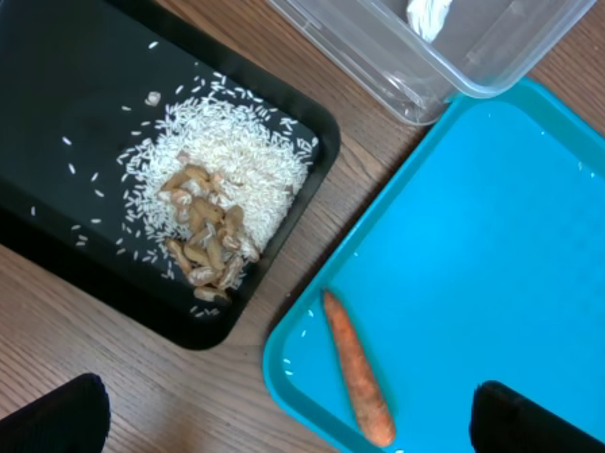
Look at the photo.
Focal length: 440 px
1. What depth does the camera see the teal tray at (523, 270) at? Use a full sentence.
From where the picture was taken, the teal tray at (523, 270) is about 339 mm away.
2. What depth does the camera see the carrot at? Use a full sentence.
From where the picture was taken, the carrot is about 321 mm away.
3. What depth does the camera see the black tray at (18, 72) at? Use a full sentence.
From where the picture was taken, the black tray at (18, 72) is about 311 mm away.
4. Q: in the gripper's own frame, how should the end effector translate to align with the black tray at (18, 72)? Use a full sentence.
Lining the jaws up with the black tray at (18, 72) requires a translation of 196 mm left and 46 mm up.
5. How big is the sideways gap from the hand to the teal tray at (523, 270), and which way? Use a full sentence.
The left-right offset of the teal tray at (523, 270) with respect to the end effector is 180 mm right.
